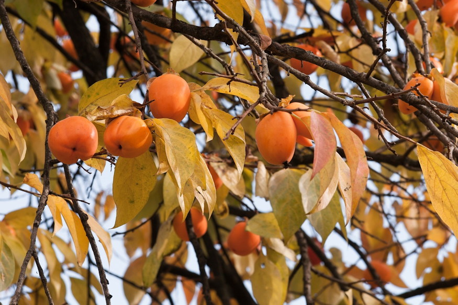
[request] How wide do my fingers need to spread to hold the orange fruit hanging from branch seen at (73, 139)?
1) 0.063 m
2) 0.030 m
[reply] 1) 0.063 m
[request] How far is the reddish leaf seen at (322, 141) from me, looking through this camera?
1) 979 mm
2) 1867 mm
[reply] 1) 979 mm
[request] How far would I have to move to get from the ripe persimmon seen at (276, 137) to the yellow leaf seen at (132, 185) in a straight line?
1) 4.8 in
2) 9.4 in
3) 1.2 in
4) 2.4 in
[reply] 2) 9.4 in
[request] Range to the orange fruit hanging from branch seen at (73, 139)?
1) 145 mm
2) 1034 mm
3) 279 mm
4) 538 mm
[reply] 2) 1034 mm
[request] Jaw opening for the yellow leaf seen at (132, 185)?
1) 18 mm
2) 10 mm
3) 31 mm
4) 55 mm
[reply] 4) 55 mm
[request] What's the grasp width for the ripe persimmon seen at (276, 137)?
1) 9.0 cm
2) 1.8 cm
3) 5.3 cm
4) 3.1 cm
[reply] 3) 5.3 cm
